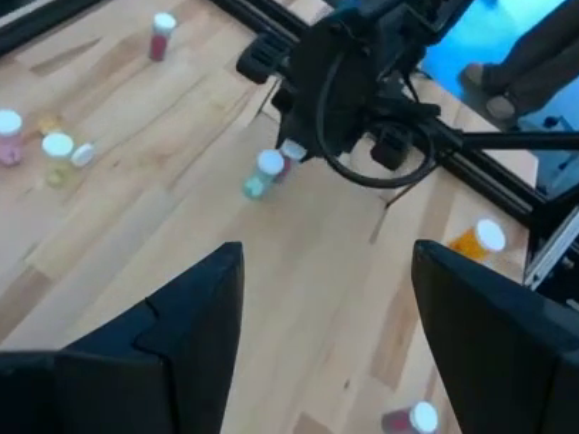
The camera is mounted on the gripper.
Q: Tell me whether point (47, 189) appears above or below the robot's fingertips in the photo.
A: above
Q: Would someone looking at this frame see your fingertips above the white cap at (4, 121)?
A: no
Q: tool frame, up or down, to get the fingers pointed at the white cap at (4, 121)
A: down
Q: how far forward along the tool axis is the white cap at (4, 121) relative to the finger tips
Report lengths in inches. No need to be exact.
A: ~12 in
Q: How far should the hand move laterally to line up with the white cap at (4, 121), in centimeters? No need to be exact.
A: left: 27 cm
